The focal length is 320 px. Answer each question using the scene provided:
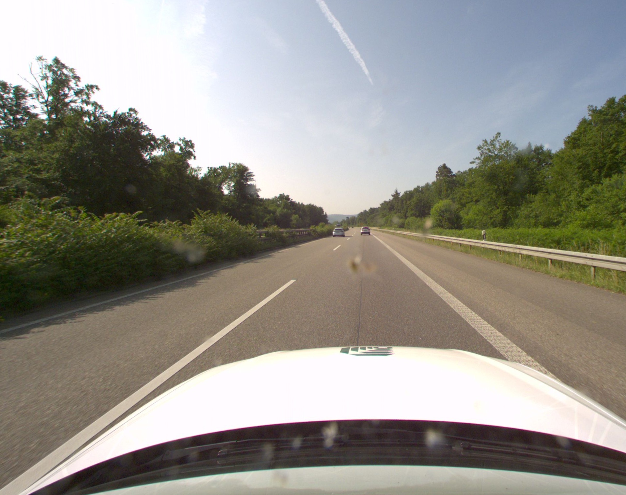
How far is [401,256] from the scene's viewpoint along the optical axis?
1635 cm

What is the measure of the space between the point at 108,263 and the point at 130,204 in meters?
45.5

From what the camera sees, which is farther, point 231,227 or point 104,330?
point 231,227

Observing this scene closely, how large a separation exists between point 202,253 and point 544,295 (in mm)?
11799

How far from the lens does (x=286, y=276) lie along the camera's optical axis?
10.6 metres

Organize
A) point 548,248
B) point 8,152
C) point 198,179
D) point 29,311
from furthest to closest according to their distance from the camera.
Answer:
point 198,179 > point 8,152 > point 548,248 > point 29,311

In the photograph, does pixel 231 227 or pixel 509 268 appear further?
pixel 231 227

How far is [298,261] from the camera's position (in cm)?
1517

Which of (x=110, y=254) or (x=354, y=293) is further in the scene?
(x=110, y=254)

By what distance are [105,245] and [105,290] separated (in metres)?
1.17

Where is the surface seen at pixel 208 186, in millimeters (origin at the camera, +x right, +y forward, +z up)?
(-21291, 70796, 12784)

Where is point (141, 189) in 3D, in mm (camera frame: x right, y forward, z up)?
(-20867, 43314, 7300)

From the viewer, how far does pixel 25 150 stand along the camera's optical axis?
4976cm

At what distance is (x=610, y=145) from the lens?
30.2 m

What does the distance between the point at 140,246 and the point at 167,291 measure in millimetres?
2029

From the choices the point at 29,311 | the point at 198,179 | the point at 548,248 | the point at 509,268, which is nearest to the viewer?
the point at 29,311

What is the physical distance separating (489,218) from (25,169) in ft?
207

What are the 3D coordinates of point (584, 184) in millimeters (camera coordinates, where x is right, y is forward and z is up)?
(29906, 30694, 6729)

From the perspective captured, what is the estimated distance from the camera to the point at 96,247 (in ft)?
29.9

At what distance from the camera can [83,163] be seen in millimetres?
44273

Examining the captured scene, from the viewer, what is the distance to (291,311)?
6.11 m

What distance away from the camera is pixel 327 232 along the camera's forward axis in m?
57.6

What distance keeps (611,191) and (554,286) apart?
2925cm
